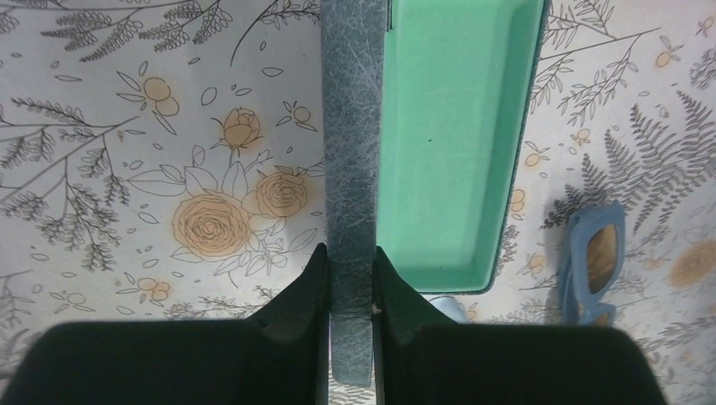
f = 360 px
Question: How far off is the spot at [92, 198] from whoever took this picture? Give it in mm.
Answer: Estimated at 173 millimetres.

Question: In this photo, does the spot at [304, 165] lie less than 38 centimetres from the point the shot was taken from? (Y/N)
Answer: Y

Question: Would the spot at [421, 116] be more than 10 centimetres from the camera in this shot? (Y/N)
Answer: Y

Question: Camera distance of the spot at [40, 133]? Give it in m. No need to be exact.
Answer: I'd estimate 0.16 metres.

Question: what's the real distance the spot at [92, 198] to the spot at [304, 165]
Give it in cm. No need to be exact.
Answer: About 10 centimetres.

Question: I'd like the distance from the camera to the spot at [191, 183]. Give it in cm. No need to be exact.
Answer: 18 centimetres.

